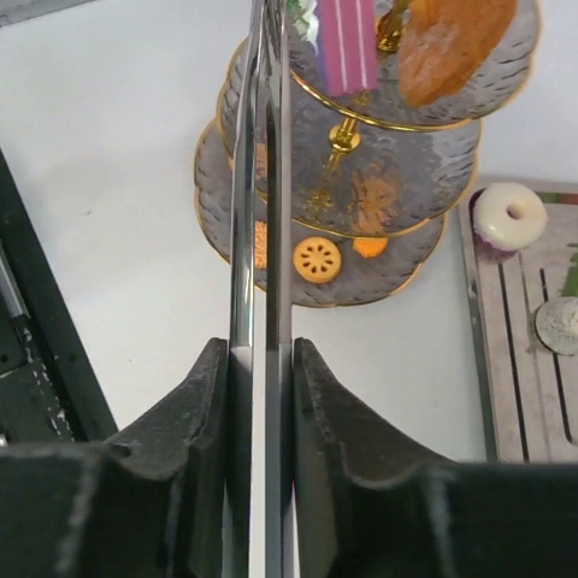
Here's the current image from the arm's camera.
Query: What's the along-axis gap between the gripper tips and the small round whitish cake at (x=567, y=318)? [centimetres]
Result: Approximately 19.5 centimetres
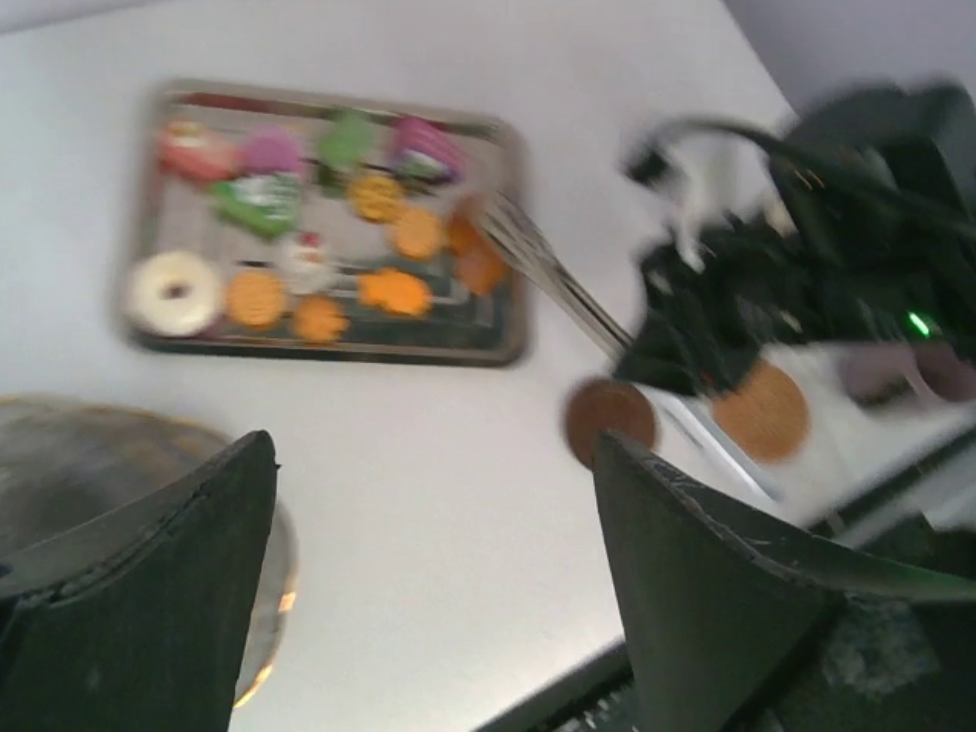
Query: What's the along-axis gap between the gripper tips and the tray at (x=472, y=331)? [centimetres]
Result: Approximately 31.8 centimetres
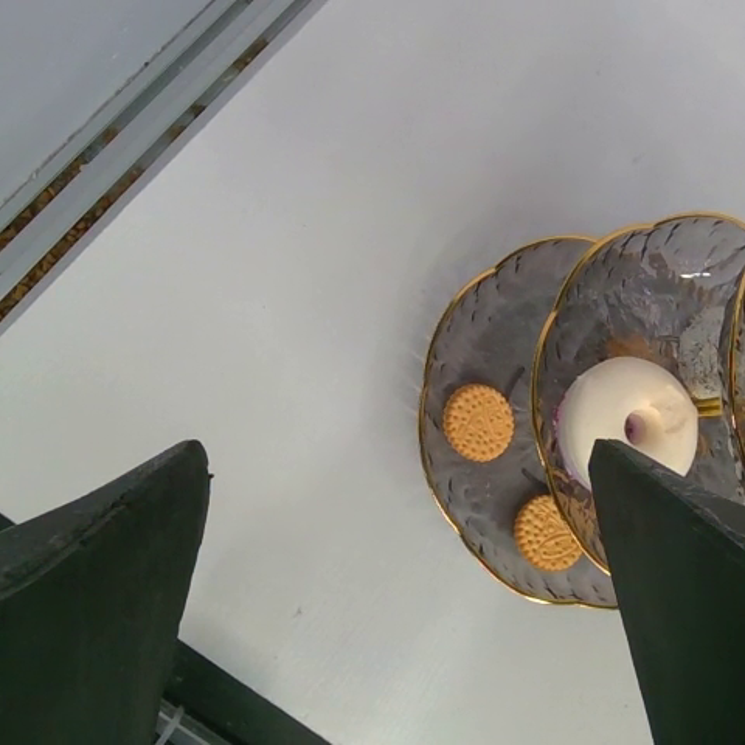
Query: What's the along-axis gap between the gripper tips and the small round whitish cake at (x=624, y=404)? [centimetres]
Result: Approximately 10.5 centimetres
